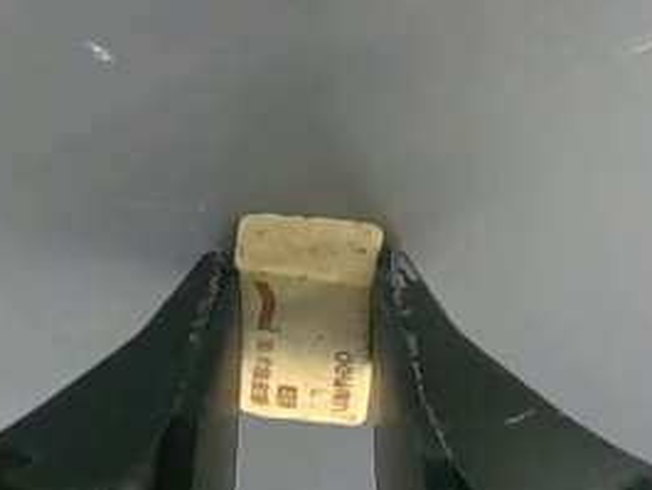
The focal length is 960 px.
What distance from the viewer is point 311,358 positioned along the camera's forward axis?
0.145 m

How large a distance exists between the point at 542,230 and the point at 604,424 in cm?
4.8

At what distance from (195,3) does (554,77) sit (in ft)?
0.157

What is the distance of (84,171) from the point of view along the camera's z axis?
0.140 metres

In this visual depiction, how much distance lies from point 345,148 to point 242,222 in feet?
0.061

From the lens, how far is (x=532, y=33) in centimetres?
12.2

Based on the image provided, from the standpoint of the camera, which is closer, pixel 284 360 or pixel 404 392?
pixel 404 392

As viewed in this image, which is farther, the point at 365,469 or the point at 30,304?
the point at 365,469

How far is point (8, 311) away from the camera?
16.2cm

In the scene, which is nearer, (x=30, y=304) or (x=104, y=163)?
(x=104, y=163)

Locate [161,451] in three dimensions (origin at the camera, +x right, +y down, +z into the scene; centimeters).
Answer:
(-1.3, 1.7, 8.0)

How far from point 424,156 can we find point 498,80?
0.052ft

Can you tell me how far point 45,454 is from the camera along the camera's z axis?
0.252ft

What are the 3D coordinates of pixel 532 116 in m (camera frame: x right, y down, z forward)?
(0.028, -0.017, 0.130)

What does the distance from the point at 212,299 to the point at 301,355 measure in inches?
1.00

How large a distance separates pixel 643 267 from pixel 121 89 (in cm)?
8.2

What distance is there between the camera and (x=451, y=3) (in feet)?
0.391

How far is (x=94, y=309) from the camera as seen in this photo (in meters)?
0.160

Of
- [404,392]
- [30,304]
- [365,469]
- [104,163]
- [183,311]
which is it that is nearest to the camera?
[404,392]

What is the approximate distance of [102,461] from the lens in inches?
2.97

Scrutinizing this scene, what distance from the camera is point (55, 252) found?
0.152m

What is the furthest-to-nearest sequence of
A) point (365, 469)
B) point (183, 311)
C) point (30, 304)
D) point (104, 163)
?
1. point (365, 469)
2. point (30, 304)
3. point (104, 163)
4. point (183, 311)

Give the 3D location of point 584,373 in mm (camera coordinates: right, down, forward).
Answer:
(43, 21, 164)
